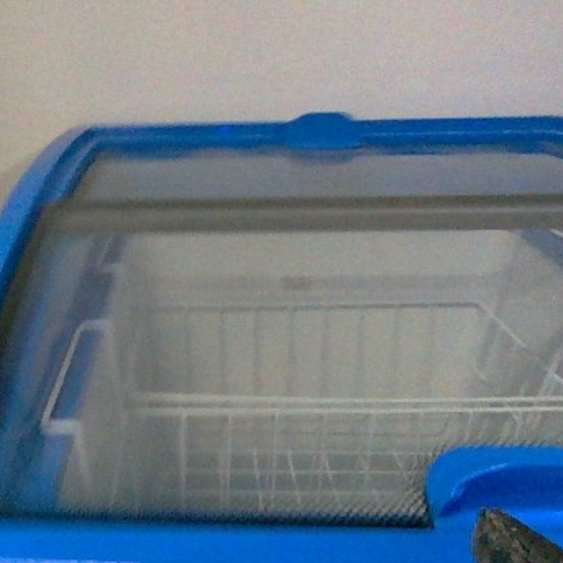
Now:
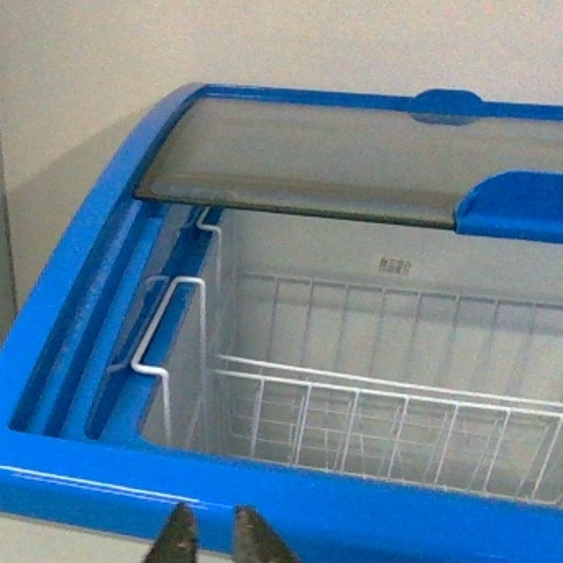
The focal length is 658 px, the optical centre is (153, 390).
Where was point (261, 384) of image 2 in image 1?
[183, 419]
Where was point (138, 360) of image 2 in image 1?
[49, 415]
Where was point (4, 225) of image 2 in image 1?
out of view
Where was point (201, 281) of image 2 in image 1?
[107, 324]
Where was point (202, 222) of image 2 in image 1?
[101, 263]
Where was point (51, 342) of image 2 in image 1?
out of view
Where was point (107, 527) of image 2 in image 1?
out of view
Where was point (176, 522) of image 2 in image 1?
on the gripper
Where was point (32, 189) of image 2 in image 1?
out of view
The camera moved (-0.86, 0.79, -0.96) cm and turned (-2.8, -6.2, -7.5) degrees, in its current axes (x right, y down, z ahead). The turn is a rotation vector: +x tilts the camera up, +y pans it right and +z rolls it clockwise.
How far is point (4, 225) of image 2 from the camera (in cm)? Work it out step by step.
Match in image 1: out of view, so can't triangulate
Estimated depth ~ 87.8 cm
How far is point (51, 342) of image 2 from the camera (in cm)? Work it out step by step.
Match in image 1: out of view, so can't triangulate
Estimated depth ~ 31.1 cm
